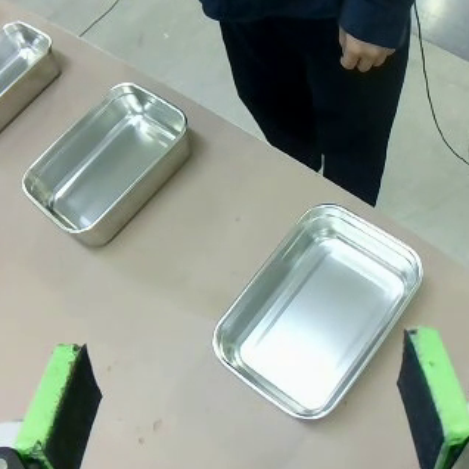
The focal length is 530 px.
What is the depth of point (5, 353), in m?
0.543
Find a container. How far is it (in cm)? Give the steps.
Location: (313, 316)
Edge pixels: (258, 390), (378, 229)
Span in the image = √((378 - 258)² + (390 - 229)²) = 201 px
Actual span ≈ 18.4 cm
Depth = focal length × actual span / span in the image = 530 × 18.4 / 201 = 48.5 cm
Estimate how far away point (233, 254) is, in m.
0.553
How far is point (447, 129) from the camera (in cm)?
156.4
